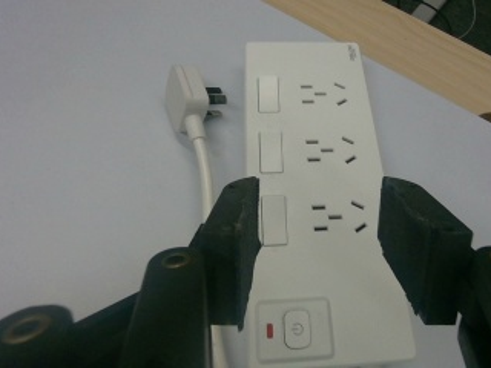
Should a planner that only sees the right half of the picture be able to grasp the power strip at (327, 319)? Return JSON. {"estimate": "yes"}
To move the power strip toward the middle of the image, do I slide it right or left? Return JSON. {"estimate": "left"}
